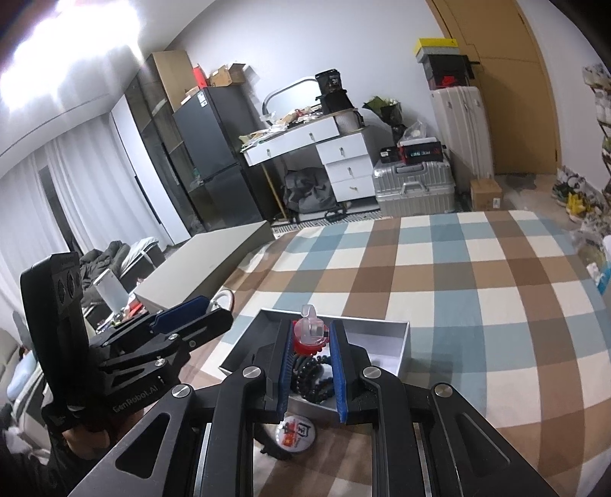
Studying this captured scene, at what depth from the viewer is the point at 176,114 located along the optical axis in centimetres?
155.5

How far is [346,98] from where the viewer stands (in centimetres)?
128.8

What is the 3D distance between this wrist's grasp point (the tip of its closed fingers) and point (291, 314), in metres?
0.14

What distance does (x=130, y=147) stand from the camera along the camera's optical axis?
6.704 feet

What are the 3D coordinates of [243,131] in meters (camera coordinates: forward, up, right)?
(1.808, 1.202, -0.626)

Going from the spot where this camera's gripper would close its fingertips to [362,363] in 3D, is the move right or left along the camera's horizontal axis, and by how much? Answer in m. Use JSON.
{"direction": "right", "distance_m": 0.018}

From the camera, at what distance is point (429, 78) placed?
3.564 feet

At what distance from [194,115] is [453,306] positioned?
7.228 ft

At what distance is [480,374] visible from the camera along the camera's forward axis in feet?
0.58

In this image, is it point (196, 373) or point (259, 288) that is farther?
point (259, 288)

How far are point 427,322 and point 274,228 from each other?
1887 millimetres

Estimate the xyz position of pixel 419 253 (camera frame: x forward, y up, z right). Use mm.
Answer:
(374, 21, 184)

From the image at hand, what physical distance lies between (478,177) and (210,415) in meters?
1.63

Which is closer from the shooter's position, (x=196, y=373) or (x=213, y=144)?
(x=196, y=373)

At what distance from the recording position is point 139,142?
1967 mm

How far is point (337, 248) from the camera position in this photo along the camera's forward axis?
0.48m

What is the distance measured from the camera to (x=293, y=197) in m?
1.94

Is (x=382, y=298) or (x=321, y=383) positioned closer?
(x=321, y=383)

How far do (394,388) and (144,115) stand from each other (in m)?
3.04

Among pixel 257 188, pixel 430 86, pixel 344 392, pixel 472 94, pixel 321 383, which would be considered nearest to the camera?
pixel 344 392

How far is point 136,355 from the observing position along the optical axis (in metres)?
0.11

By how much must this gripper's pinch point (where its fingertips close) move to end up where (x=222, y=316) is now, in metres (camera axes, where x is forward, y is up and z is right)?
(0.032, -0.001, -0.068)

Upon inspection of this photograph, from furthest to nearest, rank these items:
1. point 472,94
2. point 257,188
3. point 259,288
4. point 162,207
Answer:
point 162,207, point 257,188, point 472,94, point 259,288

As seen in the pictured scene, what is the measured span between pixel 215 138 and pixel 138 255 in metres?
1.12

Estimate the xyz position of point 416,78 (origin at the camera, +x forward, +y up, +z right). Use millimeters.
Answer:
(1210, 1384, 768)

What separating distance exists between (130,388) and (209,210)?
8.333 feet

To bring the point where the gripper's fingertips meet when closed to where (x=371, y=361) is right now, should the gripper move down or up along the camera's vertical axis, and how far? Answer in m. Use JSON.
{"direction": "down", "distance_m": 0.071}
